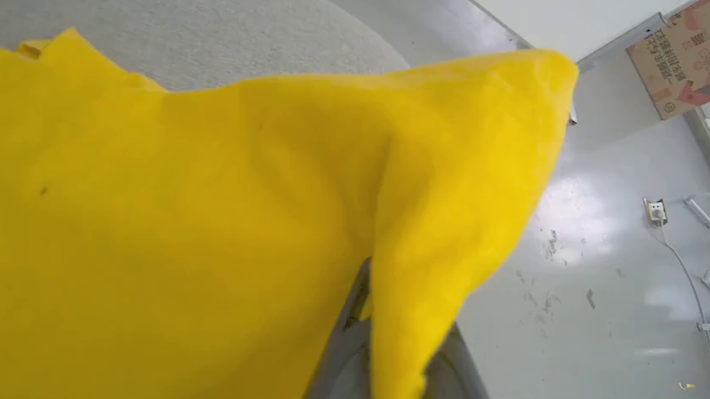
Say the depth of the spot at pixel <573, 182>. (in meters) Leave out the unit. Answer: 1.36
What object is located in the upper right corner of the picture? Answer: It is a brown cardboard box.
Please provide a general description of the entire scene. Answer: A large piece of bright yellow fabric fills much of the left and centre of the view, with dark gripper parts visible at the bottom edge. Behind it are a grey surface with a curved edge and a shiny grey floor bearing some dark marks. A cardboard box and a white cable with a small fitting can be seen towards the right.
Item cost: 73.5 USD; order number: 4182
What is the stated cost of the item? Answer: The stated cost of the item is 73.5 USD.
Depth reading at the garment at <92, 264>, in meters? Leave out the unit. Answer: 0.14
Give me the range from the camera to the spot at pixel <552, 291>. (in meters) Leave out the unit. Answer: 1.10
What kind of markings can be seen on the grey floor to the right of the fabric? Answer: The floor bears several irregular dark scuffs or stains.
